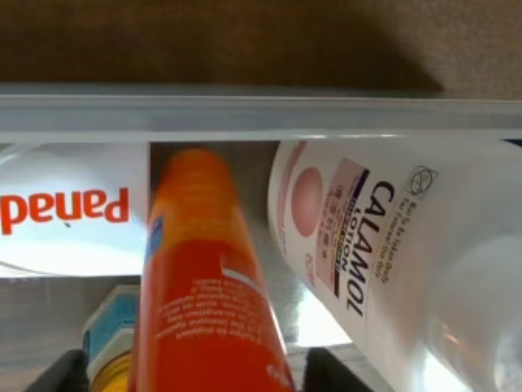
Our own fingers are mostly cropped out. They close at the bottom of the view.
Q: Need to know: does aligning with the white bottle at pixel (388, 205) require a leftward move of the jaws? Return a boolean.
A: false
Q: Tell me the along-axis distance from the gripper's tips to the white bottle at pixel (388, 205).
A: About 2.9 cm along the axis.
